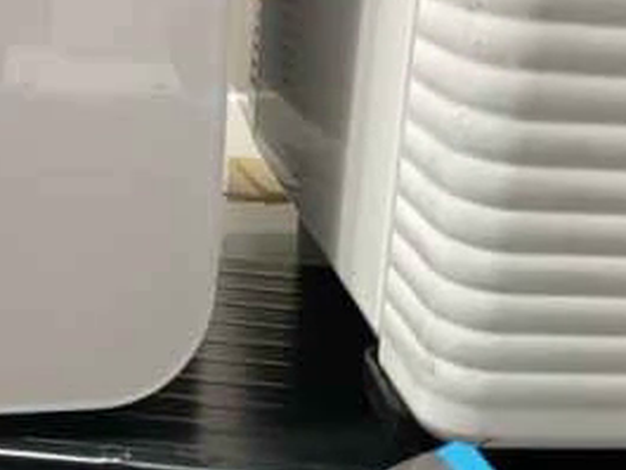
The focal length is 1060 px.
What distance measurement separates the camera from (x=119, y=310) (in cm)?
29.2

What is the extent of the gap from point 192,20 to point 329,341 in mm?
180

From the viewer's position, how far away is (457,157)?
0.807ft

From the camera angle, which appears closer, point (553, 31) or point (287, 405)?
point (553, 31)

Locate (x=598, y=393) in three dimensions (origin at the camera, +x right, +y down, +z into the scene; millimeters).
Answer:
(71, 39, 262)

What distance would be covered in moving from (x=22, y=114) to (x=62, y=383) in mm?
78

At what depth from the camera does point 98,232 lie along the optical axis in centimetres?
28.1

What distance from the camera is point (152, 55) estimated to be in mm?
267

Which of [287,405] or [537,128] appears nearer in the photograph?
[537,128]

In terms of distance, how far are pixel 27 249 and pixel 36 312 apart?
0.062 feet

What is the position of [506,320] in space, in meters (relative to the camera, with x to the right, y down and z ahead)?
(0.046, 0.020, 0.253)

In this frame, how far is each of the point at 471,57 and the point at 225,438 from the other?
0.147 m

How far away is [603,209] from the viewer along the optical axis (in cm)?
24.6

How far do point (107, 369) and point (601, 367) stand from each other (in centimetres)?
13.5

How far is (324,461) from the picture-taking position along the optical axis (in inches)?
12.63

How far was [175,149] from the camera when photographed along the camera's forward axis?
279 millimetres

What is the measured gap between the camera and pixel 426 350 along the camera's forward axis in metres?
0.267

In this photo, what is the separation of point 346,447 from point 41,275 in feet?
0.362

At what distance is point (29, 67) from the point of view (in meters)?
0.262

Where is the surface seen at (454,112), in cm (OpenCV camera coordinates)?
(3.2, -2.8, 24.7)
